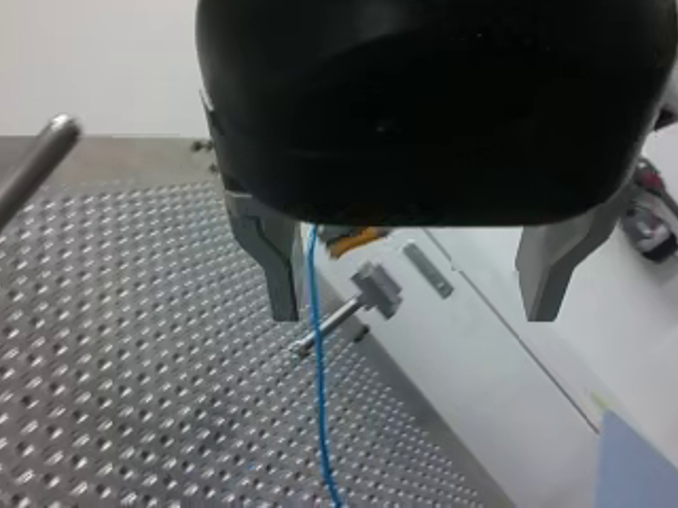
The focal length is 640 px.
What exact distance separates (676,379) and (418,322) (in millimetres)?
530

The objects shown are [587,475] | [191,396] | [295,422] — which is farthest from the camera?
[587,475]

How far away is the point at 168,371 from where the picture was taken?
43.4 centimetres

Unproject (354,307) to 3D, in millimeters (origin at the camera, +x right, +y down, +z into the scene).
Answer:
(14, 47, 558)

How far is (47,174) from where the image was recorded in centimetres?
24.9

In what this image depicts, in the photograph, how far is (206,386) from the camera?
0.453 m

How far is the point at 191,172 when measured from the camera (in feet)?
2.168

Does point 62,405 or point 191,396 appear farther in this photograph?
point 191,396

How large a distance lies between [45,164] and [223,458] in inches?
9.70

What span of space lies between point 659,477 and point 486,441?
11.65 inches

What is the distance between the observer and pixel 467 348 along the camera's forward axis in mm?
1155

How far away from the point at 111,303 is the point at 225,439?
0.119 metres

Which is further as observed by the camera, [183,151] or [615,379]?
[615,379]

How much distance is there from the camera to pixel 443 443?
0.683 meters

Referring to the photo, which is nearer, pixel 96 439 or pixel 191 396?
pixel 96 439

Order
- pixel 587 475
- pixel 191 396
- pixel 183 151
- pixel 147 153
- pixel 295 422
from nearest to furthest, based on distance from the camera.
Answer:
1. pixel 191 396
2. pixel 295 422
3. pixel 147 153
4. pixel 183 151
5. pixel 587 475

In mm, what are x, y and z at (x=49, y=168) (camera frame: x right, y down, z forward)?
(-107, -32, 246)

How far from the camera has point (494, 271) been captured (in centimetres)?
129.0

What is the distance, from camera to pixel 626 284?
1.260m

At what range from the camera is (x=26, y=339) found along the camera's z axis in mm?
366

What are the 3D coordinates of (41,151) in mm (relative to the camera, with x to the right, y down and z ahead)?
(-108, -37, 241)

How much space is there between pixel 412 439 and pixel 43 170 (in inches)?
18.87

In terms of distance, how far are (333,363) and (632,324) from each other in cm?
87.0
